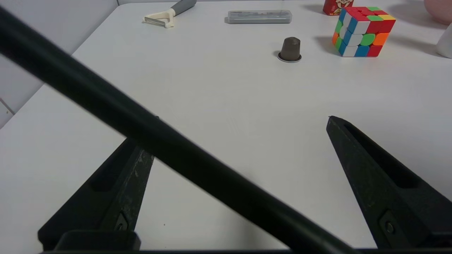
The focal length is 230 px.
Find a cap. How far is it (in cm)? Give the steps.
Location: (289, 50)
Edge pixels: (289, 37), (289, 62)
Apparent size = 62 - 37 = 25 px
True size ≈ 3.6 cm
Distance = focal length * true size / apparent size = 230 * 3.6 / 25 = 33.1 cm
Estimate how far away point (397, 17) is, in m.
0.465
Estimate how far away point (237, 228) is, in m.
0.170
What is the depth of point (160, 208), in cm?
18.2
